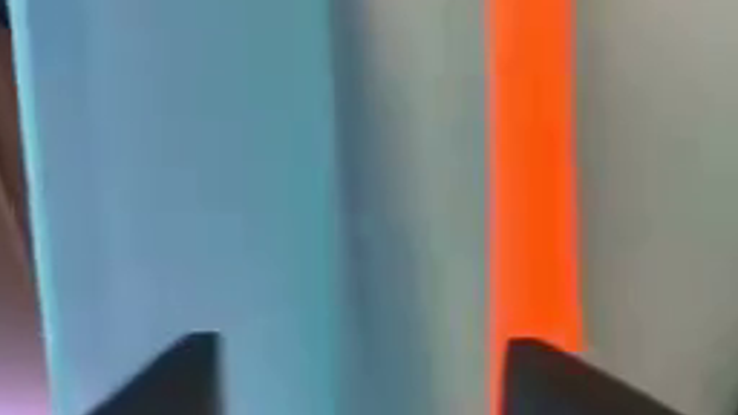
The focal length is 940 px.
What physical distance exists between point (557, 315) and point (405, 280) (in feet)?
0.075

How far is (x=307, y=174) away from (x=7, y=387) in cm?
33.0

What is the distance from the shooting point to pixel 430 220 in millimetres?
139

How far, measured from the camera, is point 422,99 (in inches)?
5.30

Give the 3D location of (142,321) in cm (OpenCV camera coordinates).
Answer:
(-3.5, 1.7, 14.0)

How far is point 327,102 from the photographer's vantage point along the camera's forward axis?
138 millimetres

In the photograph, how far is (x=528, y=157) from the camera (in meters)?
0.134

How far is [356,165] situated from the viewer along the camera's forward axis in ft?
0.459

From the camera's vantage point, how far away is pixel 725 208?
126 millimetres

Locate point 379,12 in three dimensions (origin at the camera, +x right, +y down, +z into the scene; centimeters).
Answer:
(0.1, -2.7, 13.3)

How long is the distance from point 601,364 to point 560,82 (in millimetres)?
41

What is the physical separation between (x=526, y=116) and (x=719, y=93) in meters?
0.024

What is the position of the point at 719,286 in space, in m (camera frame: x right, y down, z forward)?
(0.046, 0.011, 0.129)

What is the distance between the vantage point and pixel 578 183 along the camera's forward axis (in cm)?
13.2

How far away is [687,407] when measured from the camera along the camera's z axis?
5.34 inches

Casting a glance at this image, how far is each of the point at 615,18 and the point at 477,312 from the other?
4.7 cm

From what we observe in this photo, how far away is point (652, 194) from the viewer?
0.129 meters
